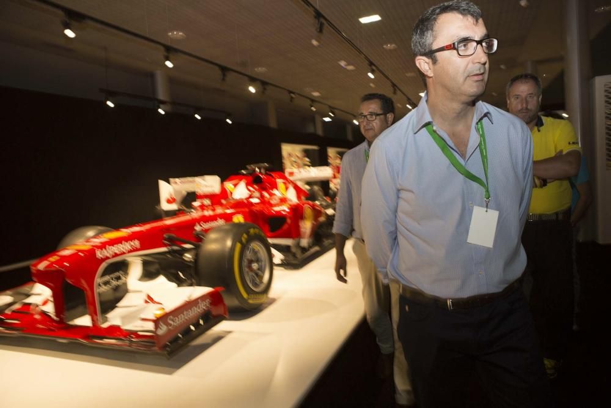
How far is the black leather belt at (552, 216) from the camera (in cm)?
249.0
